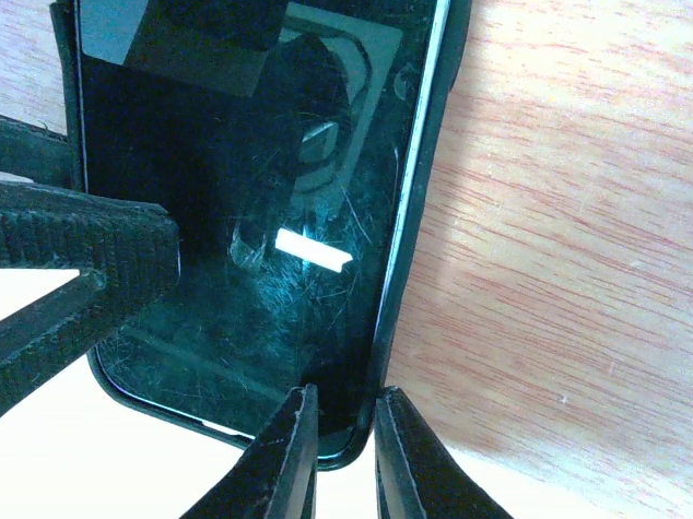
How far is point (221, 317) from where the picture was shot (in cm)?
9.2

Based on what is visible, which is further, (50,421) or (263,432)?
(50,421)

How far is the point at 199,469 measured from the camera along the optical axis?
11.3 centimetres

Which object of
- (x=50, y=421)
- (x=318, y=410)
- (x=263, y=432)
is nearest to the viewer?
(x=263, y=432)

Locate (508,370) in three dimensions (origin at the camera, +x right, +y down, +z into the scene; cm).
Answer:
(3.3, 2.2, 8.6)

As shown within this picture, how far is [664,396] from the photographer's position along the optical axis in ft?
0.263

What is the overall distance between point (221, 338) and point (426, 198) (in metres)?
0.053

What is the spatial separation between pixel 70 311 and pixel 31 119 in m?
0.060

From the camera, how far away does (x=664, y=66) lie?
6.7cm

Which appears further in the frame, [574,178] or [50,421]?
[50,421]

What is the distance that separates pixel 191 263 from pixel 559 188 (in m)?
0.073

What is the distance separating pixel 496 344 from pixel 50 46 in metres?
0.114

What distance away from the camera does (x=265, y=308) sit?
88 mm

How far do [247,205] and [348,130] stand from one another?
0.024 meters

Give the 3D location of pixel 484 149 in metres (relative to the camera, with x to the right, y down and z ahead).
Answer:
(0.025, -0.020, 0.077)

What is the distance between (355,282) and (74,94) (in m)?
0.069

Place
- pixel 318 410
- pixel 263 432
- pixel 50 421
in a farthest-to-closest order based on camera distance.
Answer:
pixel 50 421 > pixel 318 410 > pixel 263 432

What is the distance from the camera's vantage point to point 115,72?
8.3 cm

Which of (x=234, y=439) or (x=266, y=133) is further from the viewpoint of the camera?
(x=234, y=439)

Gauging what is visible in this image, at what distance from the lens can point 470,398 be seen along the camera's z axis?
90mm

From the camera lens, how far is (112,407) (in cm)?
11.5

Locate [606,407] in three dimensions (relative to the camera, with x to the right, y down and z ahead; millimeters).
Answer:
(51, 29, 83)

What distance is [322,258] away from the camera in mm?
82
